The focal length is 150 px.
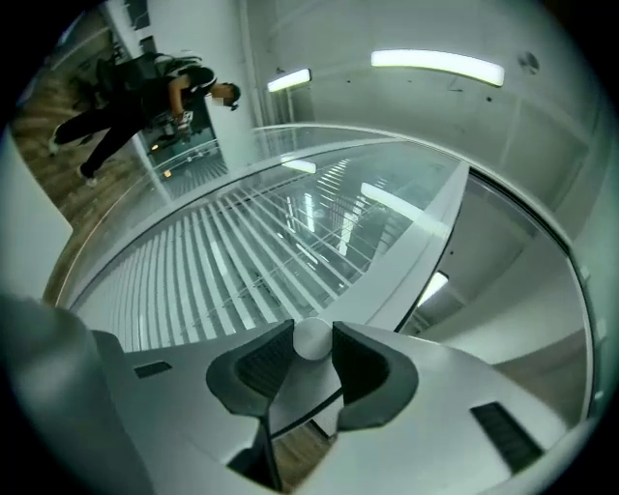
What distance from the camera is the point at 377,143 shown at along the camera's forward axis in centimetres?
59.9

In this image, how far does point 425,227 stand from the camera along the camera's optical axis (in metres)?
0.17

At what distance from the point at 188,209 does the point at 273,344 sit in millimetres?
385

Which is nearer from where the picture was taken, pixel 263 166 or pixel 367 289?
pixel 367 289

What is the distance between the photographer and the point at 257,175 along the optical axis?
1.200 ft

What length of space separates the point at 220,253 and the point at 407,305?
25.1 cm

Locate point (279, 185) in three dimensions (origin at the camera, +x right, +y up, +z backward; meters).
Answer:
(-0.081, 0.156, -0.333)

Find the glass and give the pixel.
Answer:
(208, 251)

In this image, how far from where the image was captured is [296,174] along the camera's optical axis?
36.5cm

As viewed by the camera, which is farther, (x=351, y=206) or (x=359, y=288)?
(x=351, y=206)

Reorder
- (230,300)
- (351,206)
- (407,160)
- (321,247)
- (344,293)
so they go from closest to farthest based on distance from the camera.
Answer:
(344,293)
(230,300)
(321,247)
(351,206)
(407,160)

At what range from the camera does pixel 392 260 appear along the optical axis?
142 mm

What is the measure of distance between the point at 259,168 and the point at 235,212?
0.19 meters

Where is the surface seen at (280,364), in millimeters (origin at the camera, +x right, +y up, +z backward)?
(-22, -81, -85)

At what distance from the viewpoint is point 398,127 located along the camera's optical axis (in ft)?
4.79

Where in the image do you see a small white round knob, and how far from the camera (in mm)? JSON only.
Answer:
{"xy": [311, 340], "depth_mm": 98}

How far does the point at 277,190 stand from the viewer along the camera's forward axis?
31.5 centimetres

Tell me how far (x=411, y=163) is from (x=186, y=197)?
71.8cm

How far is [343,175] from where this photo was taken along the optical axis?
34.8 centimetres
